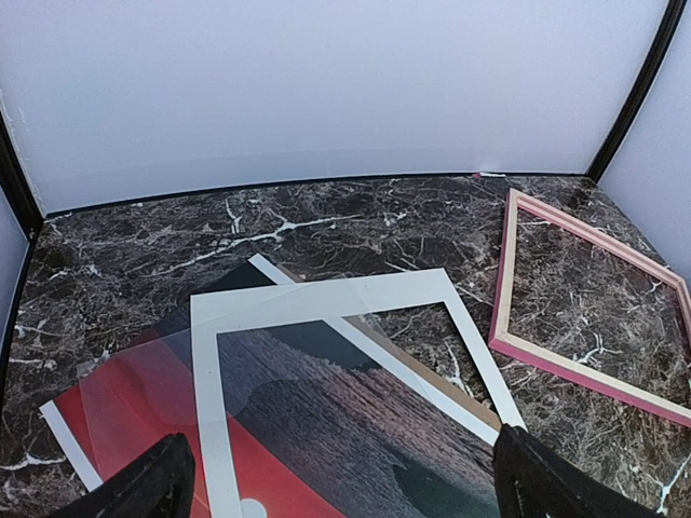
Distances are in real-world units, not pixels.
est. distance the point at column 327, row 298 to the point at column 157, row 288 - 19 centimeters
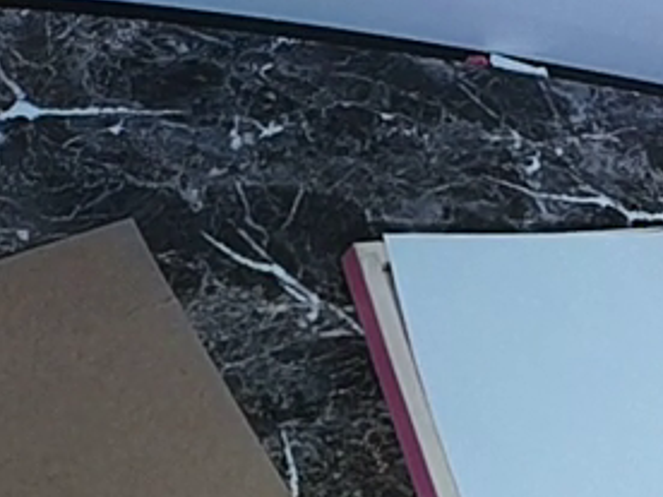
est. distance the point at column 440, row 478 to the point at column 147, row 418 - 16 centimeters
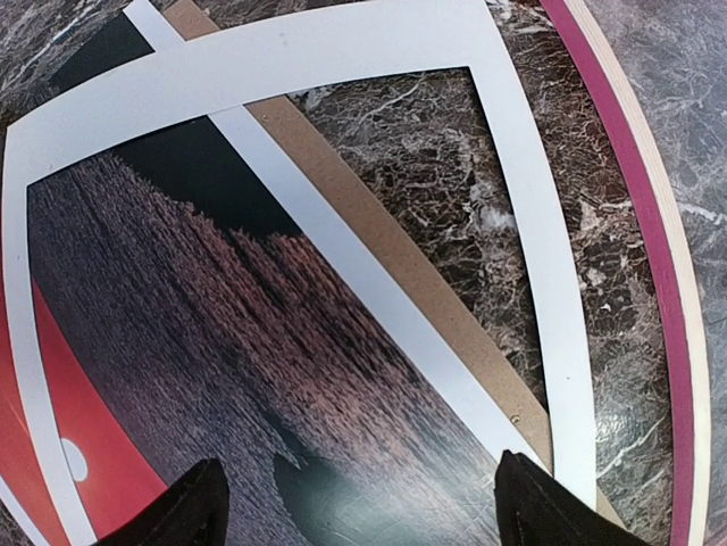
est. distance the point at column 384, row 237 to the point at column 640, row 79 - 19 centimeters
